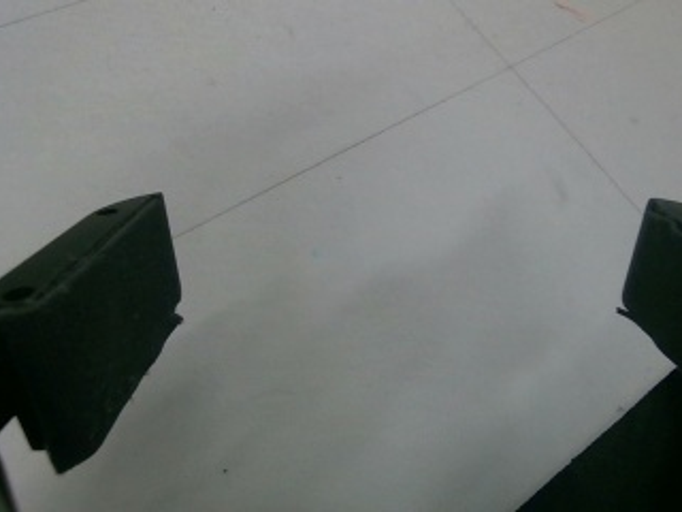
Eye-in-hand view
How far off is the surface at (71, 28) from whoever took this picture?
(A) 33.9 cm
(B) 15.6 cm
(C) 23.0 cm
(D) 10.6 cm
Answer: (B)
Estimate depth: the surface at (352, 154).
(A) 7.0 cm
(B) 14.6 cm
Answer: (B)
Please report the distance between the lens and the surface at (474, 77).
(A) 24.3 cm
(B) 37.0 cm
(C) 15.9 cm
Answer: (C)
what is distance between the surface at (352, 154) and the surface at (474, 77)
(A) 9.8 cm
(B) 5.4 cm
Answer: (B)
